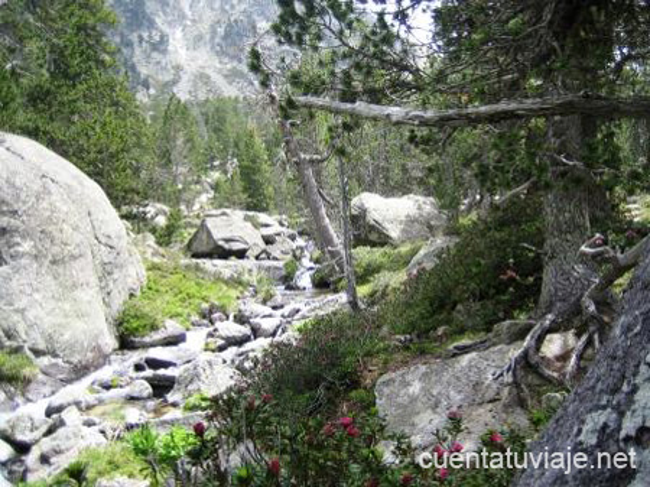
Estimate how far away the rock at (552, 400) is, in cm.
447.3
